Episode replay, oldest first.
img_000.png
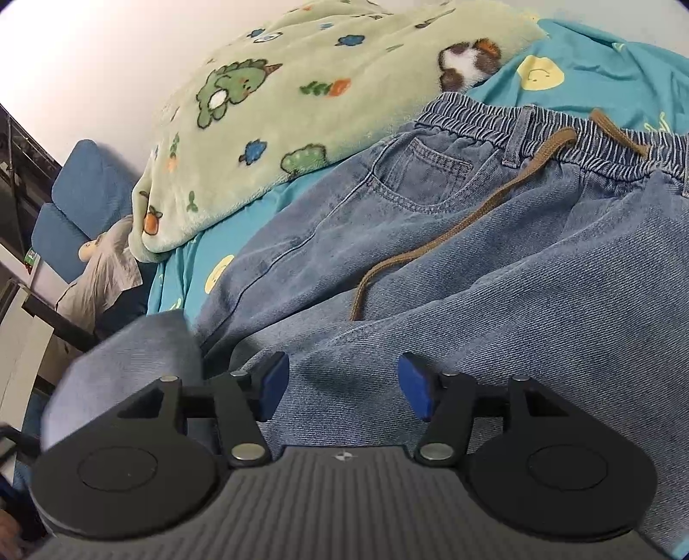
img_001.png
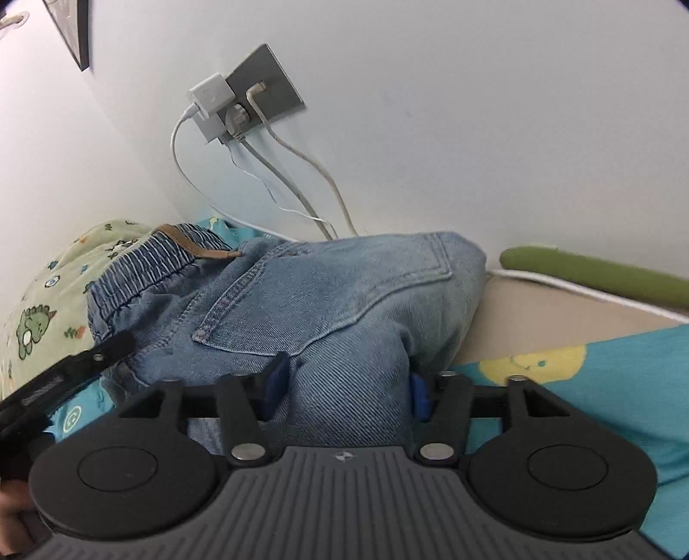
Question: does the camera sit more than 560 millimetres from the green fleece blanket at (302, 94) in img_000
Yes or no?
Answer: No

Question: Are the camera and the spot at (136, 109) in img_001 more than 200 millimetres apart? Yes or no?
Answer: Yes

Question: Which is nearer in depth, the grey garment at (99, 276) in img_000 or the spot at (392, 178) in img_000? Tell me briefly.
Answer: The closer one is the spot at (392, 178) in img_000.

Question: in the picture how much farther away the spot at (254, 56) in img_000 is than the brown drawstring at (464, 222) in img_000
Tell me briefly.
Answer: Around 301 millimetres, I think.

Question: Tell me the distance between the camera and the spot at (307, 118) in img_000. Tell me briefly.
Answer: The spot at (307, 118) in img_000 sits about 420 millimetres away.

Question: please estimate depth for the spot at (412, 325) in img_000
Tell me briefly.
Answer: Depth: 151 millimetres.

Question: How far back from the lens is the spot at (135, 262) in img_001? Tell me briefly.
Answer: About 232 millimetres.

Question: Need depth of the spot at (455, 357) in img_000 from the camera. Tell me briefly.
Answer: 137 millimetres from the camera.

